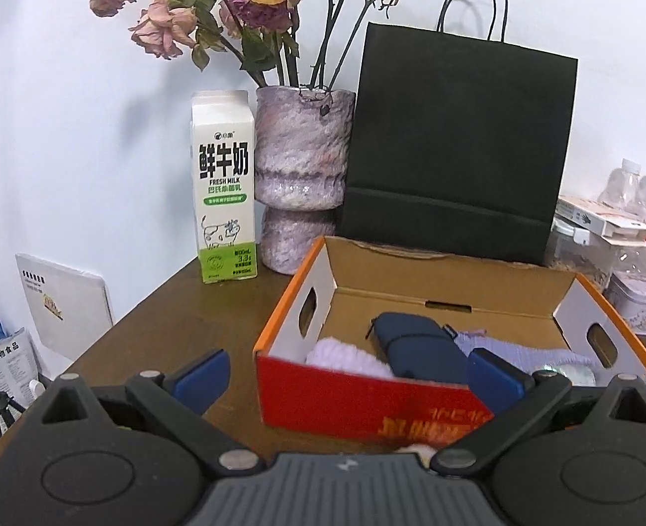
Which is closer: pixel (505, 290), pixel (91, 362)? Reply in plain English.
For pixel (505, 290) versus pixel (91, 362), closer to the camera is pixel (91, 362).

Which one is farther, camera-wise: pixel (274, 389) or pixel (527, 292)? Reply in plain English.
Between pixel (527, 292) and pixel (274, 389), the one that lies farther from the camera is pixel (527, 292).

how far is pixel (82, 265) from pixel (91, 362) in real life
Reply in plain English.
Taking depth into account, pixel (91, 362) and pixel (82, 265) are 58.4 cm apart.

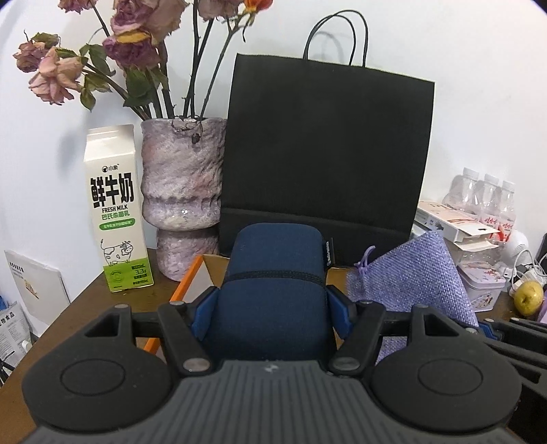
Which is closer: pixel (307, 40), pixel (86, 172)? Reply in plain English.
For pixel (307, 40) versus pixel (86, 172), closer to the camera is pixel (86, 172).

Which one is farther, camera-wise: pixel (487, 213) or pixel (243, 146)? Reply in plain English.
Between pixel (243, 146) and pixel (487, 213), the one that lies farther from the camera is pixel (487, 213).

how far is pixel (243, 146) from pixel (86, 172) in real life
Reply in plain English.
Taking depth into account, pixel (86, 172) and pixel (243, 146) are 20.2 cm apart.

